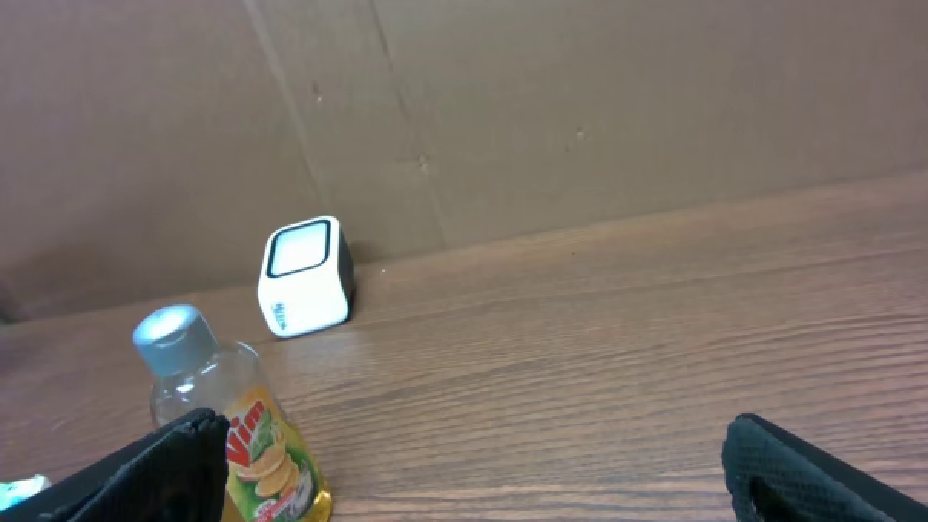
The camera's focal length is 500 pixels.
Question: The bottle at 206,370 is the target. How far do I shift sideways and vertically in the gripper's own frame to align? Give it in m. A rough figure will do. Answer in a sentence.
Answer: To line the gripper up with the bottle at 206,370 in its own frame, it should move 0.15 meters to the left and 0.09 meters down.

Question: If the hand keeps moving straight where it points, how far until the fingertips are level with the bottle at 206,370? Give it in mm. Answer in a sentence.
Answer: In the pointing direction, the distance still to close between the jaws and the bottle at 206,370 is 135 millimeters.

